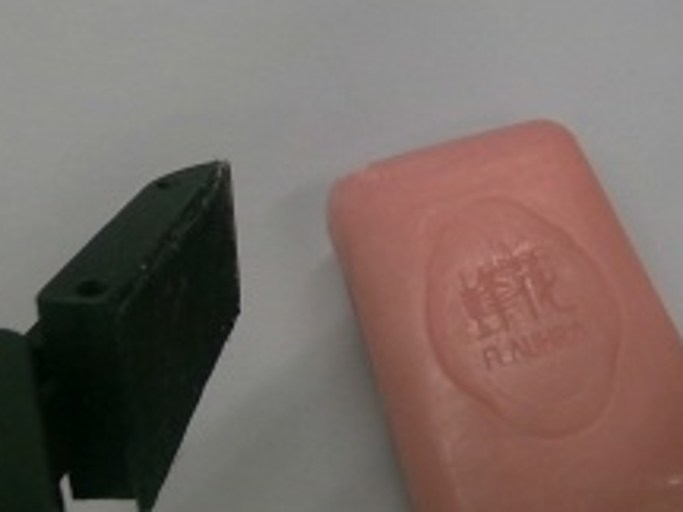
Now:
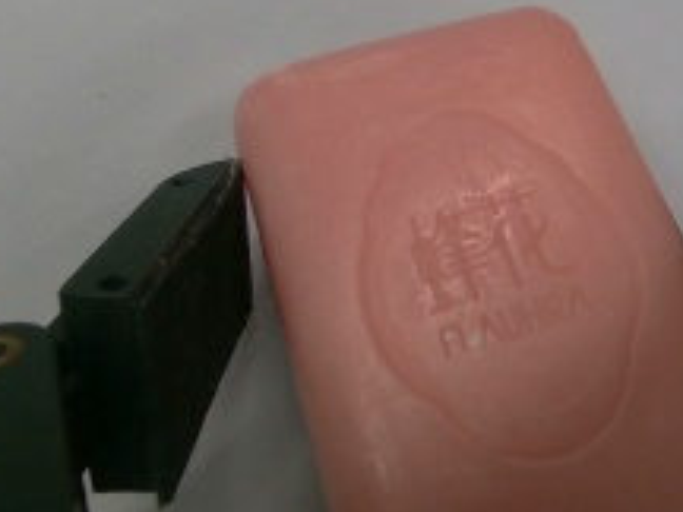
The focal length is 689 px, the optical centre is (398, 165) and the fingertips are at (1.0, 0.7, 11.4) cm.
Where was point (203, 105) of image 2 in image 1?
[297, 188]
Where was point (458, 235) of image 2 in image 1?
[493, 285]
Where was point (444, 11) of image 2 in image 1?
[475, 116]
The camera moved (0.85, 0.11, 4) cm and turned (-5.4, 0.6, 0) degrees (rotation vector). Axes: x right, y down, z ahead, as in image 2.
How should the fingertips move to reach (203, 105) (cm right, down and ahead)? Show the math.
Match in image 1: (297, 188)
Lens distortion: small
With the camera's turn undone = (297, 188) rotated by (5.4, -0.6, 0) degrees = (289, 123)
Disparity in x = 289 - 203 = 86 px
Pixels from centre = 289 - 398 = -109 px
Depth = (focal length · move right - pixels from centre · move ahead) / disparity = (689 · 0.85 - (-109) · 4) / 86 = (585.65 - (-436)) / 86 = 1021.65 / 86 = 11.9 cm
Right of the camera = (x - centre x) · depth / focal length = (203 - 398) · 11.9 / 689 = -3.4 cm
Down from the camera = (y - centre y) · depth / focal length = (105 - 165) · 11.9 / 689 = -1.0 cm
From the fingertips = (right, down, depth) - fingertips = (-3.4, -1.0, 11.9) - (1.0, 0.7, 11.4) = (-4.4, -1.7, 0.5) cm
Would closing now pinch that exact spot? maybe
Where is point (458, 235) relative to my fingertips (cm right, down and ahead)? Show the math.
Match in image 1: (493, 285)
Lens distortion: small
With the camera's turn undone = (493, 285) rotated by (5.4, -0.6, 0) degrees = (485, 219)
Disparity in x = 485 - 458 = 27 px
Pixels from centre = 485 - 398 = 87 px
Depth = (focal length · move right - pixels from centre · move ahead) / disparity = (689 · 0.85 - 87 · 4) / 27 = (585.65 - 348) / 27 = 237.65 / 27 = 8.8 cm
Right of the camera = (x - centre x) · depth / focal length = (458 - 398) · 8.8 / 689 = 0.8 cm
Down from the camera = (y - centre y) · depth / focal length = (235 - 165) · 8.8 / 689 = 0.9 cm
From the fingertips = (right, down, depth) - fingertips = (0.8, 0.9, 8.8) - (1.0, 0.7, 11.4) = (-0.2, 0.2, -2.6) cm
Would closing now pinch that exact spot? yes
